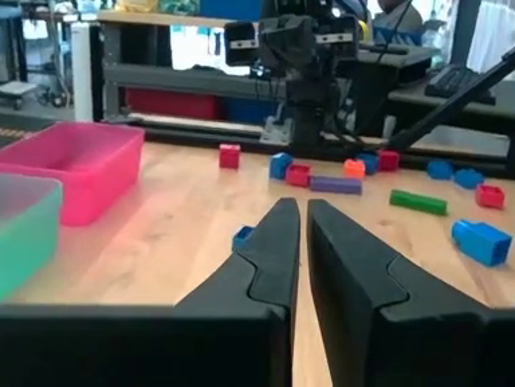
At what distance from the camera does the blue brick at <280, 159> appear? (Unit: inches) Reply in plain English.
The camera is separated from the blue brick at <280, 159> by 25.5 in.
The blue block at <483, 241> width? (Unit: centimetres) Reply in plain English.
The span of the blue block at <483, 241> from edge to edge is 4.0 cm.
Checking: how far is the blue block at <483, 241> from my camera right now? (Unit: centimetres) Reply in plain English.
From where the picture was taken, the blue block at <483, 241> is about 46.4 cm away.
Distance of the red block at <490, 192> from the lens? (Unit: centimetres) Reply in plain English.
The red block at <490, 192> appears at a camera distance of 61.4 cm.
